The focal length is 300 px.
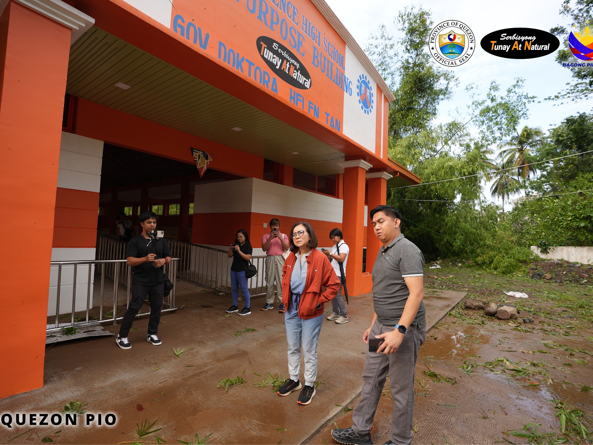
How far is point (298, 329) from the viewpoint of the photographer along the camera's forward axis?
3010 millimetres

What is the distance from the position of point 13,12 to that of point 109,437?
3787 mm

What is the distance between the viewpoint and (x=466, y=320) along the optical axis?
20.9ft

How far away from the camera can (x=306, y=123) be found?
19.4 ft

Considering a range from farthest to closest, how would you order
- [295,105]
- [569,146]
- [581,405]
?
1. [569,146]
2. [295,105]
3. [581,405]

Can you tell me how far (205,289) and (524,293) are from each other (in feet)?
32.0

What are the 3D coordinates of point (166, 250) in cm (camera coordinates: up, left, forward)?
(-39, 184, 424)

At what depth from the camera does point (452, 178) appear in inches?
533

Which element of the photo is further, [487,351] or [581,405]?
[487,351]

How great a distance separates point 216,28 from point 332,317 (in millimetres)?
5154

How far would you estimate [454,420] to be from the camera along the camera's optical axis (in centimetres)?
271

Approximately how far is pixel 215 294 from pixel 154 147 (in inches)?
147

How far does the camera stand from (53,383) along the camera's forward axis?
299 cm

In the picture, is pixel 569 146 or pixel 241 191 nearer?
pixel 241 191

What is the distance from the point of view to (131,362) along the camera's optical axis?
3.55 m

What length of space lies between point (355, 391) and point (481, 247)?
594 inches

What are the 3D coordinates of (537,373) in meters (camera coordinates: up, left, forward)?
(-1.97, -3.14, 3.84)

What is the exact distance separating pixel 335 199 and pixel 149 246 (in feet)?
29.1

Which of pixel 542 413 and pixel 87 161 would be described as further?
pixel 87 161

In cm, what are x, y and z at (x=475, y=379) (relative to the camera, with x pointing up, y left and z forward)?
(-191, -218, 359)

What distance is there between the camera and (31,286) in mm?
2805

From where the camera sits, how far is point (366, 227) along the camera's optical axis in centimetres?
1303

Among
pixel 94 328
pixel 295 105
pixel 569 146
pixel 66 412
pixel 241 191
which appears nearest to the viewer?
pixel 66 412
